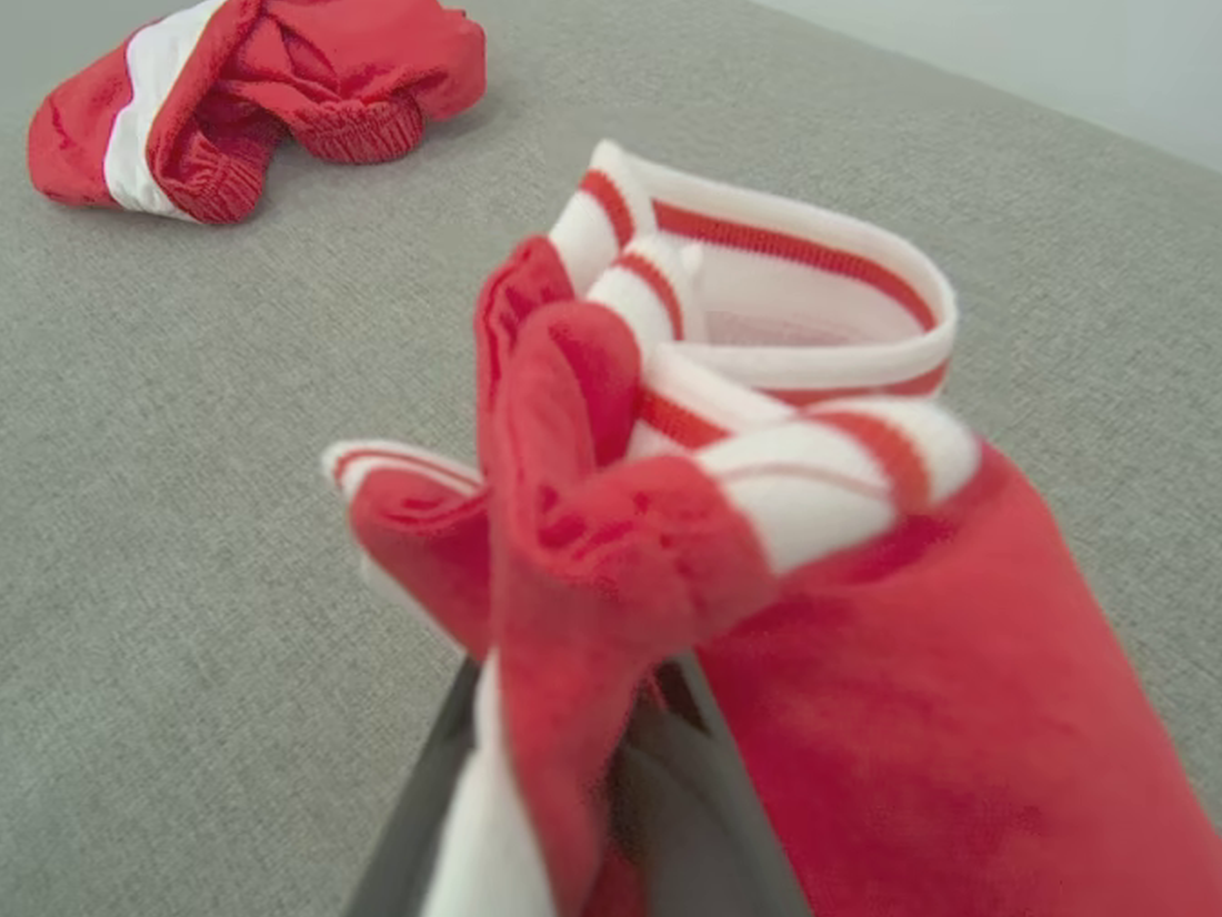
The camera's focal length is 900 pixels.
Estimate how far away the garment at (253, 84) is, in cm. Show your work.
Real size: about 16.6 cm
Opposite edges: (32, 176), (440, 7)
Size in pixels = sqrt((440 - 32)^2 + (176 - 7)^2) = 442 px
Depth = focal length * real size / size in pixels = 900 * 16.6 / 442 = 33.8 cm
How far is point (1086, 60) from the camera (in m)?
0.46
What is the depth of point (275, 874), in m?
0.19
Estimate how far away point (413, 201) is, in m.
0.32
